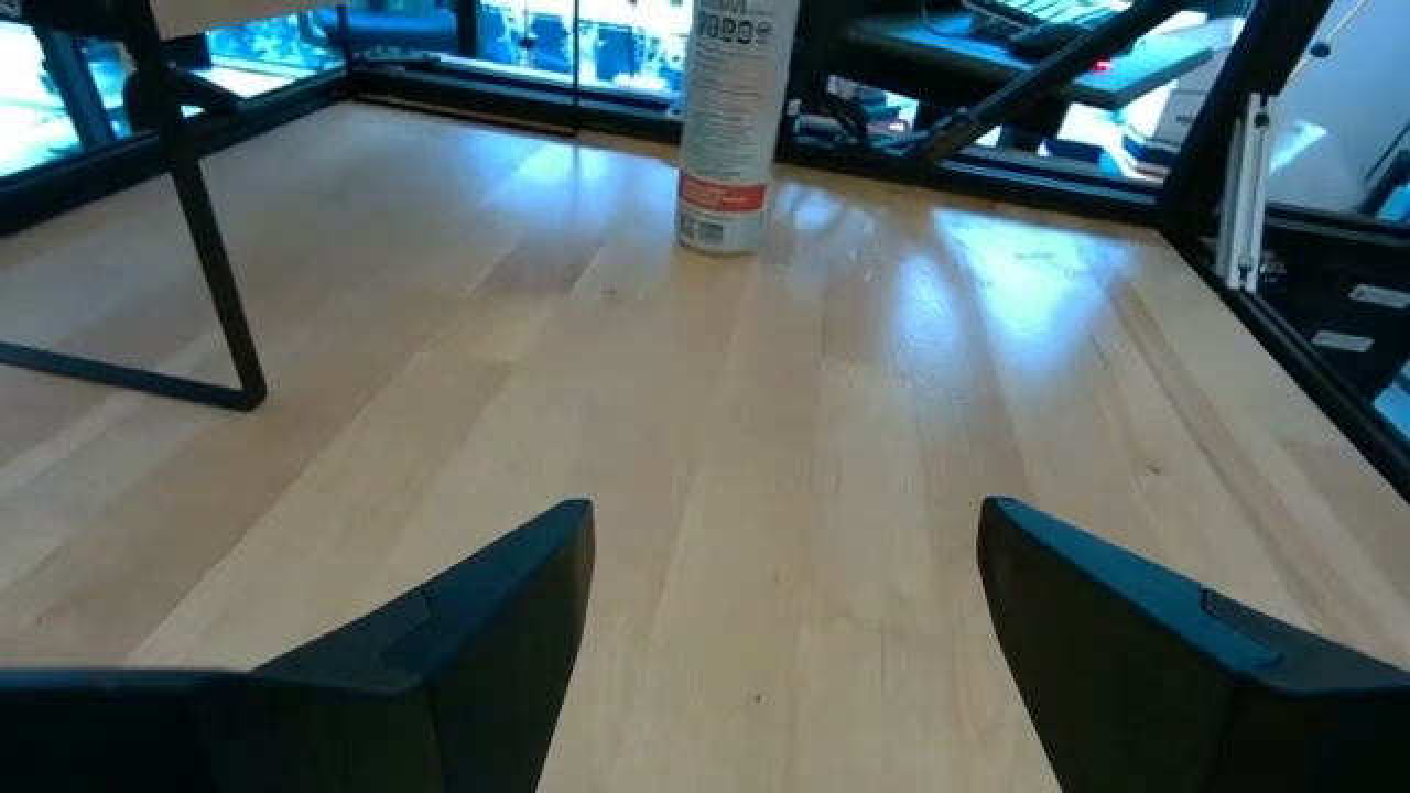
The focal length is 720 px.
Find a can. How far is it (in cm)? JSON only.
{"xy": [741, 34], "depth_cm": 37.7}
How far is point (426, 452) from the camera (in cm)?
28.1
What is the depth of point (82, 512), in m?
0.238
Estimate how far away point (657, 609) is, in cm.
23.6
